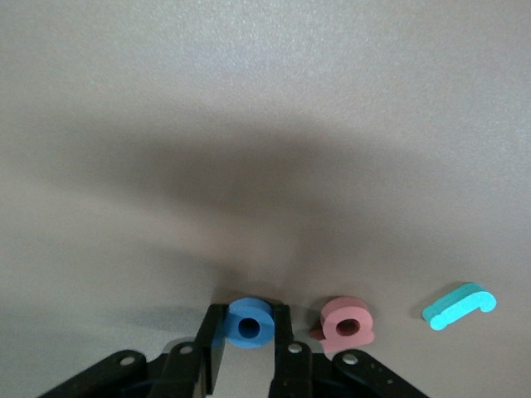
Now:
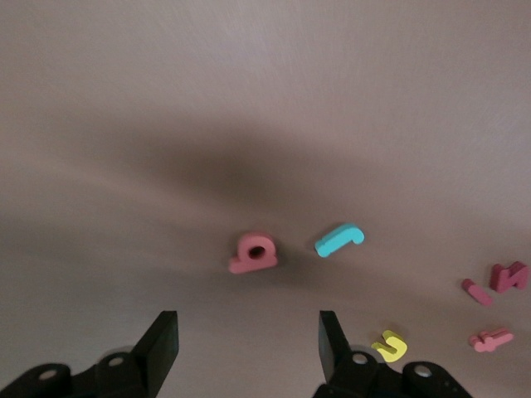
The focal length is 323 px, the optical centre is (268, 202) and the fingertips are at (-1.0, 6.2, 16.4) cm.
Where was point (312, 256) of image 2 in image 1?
[422, 329]
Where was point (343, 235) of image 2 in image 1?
[466, 302]
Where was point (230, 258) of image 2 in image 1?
[309, 333]
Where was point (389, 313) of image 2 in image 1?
out of view
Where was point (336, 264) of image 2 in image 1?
[456, 340]
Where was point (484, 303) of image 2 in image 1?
out of view
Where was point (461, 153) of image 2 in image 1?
out of view
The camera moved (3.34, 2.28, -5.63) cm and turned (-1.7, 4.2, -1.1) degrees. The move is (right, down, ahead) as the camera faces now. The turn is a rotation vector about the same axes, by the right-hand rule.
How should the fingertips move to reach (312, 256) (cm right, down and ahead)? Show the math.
In image 1: (422, 329)
Lens distortion: small
Corrected for the turn = (422, 329) rotated by (1.7, -4.2, 1.1) degrees = (390, 317)
Disparity in x = 390 − 312 = 78 px
Pixels from centre = 390 − 268 = 122 px
Depth = (focal length × move right − pixels from centre × move ahead) / disparity = (323 × 3.34 − 122 × (-5.63)) / 78 = (1078.82 − (-686.86)) / 78 = 1765.68 / 78 = 22.6 cm
Right of the camera = (x − centre x) × depth / focal length = (312 − 268) × 22.6 / 323 = 3.1 cm
Down from the camera = (y − centre y) × depth / focal length = (256 − 202) × 22.6 / 323 = 3.8 cm
From the fingertips = (right, down, depth) − fingertips = (3.1, 3.8, 22.6) − (-1.0, 6.2, 16.4) = (4.1, -2.4, 6.2) cm
Between the fingers? no
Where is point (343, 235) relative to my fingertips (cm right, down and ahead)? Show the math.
In image 1: (466, 302)
Lens distortion: small
Corrected for the turn = (466, 302) rotated by (1.7, -4.2, 1.1) degrees = (432, 291)
Disparity in x = 432 − 343 = 89 px
Pixels from centre = 432 − 268 = 164 px
Depth = (focal length × move right − pixels from centre × move ahead) / disparity = (323 × 3.34 − 164 × (-5.63)) / 89 = (1078.82 − (-923.32)) / 89 = 2002.14 / 89 = 22.5 cm
Right of the camera = (x − centre x) × depth / focal length = (343 − 268) × 22.5 / 323 = 5.2 cm
Down from the camera = (y − centre y) × depth / focal length = (235 − 202) × 22.5 / 323 = 2.3 cm
From the fingertips = (right, down, depth) − fingertips = (5.2, 2.3, 22.5) − (-1.0, 6.2, 16.4) = (6.2, -3.9, 6.1) cm
Between the fingers? no
